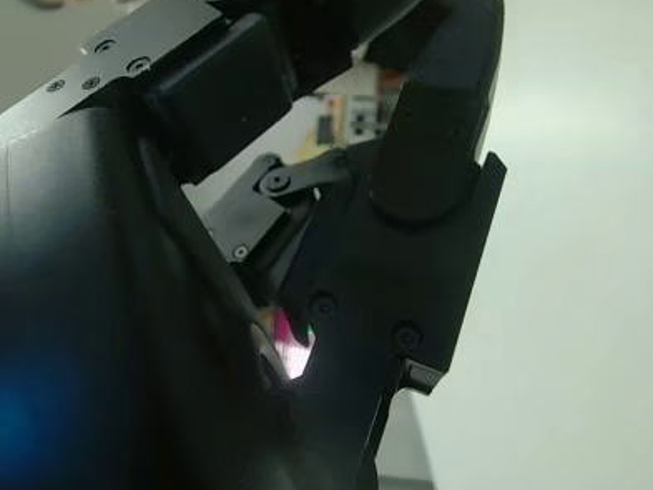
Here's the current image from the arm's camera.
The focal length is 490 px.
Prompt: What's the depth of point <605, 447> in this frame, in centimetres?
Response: around 32.9 cm

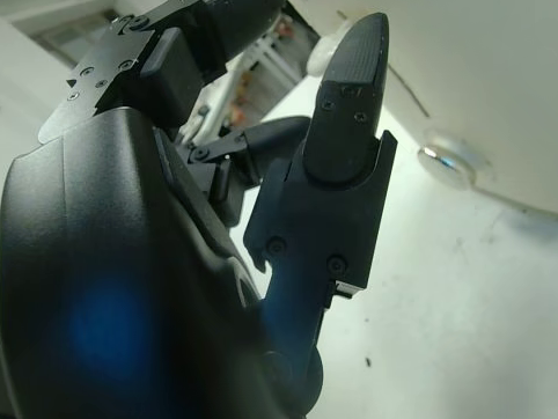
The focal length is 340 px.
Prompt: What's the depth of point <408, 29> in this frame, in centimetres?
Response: around 11.8 cm

